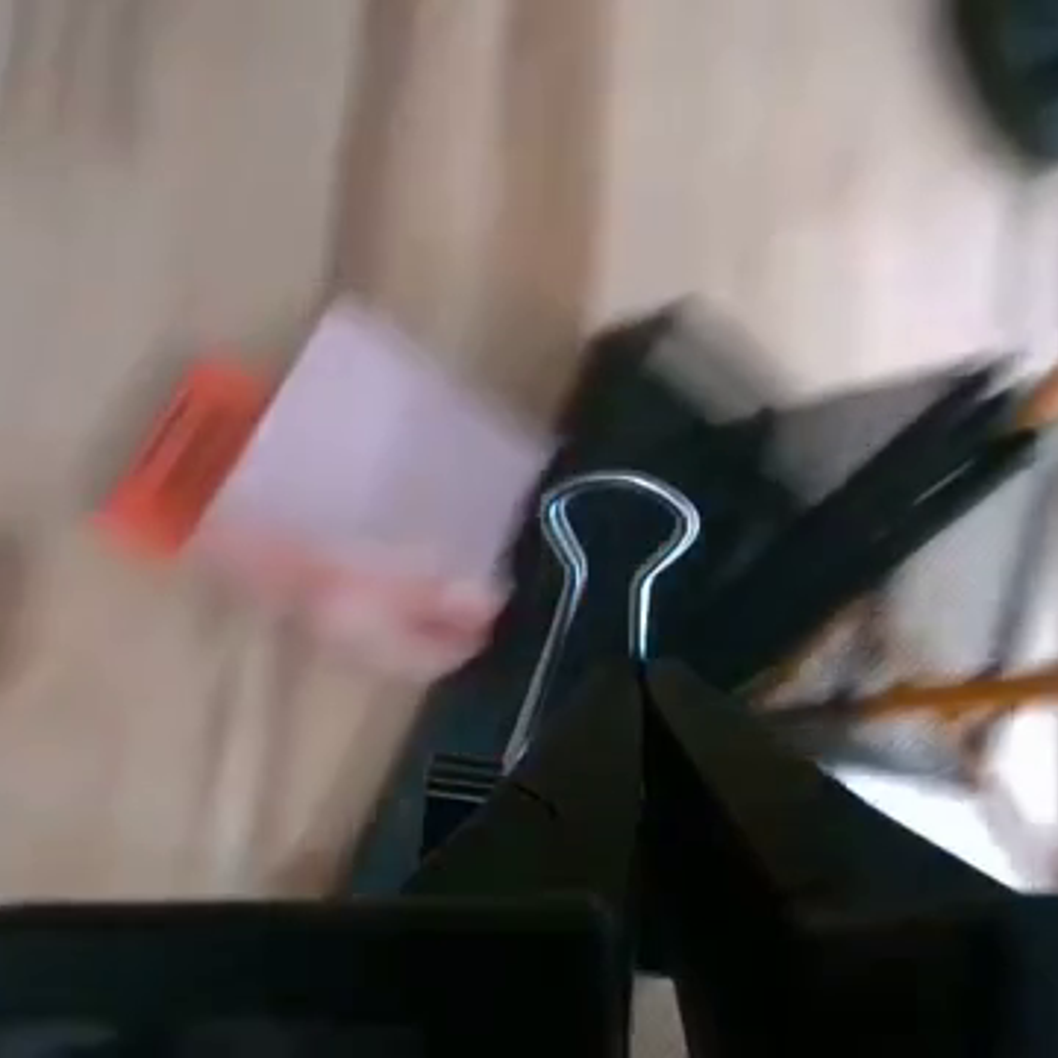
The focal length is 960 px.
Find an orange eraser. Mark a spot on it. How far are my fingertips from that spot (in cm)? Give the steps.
Where the fingertips would meet: at (651, 693), depth ~ 10.9 cm
Orange eraser: at (166, 489), depth ~ 21.8 cm
Forward = object depth - fingertip depth = 21.8 - 10.9 = 10.9 cm
Right of the fingertips ~ -10.1 cm
Down from the fingertips ~ -2.8 cm
Total distance = sqrt(forward**2 + right**2 + down**2) = sqrt(10.9**2 + (-10.1)**2 + (-2.8)**2) = 15.1 cm
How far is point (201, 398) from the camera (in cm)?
22.3
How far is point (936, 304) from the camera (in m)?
0.40
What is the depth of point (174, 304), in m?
0.22
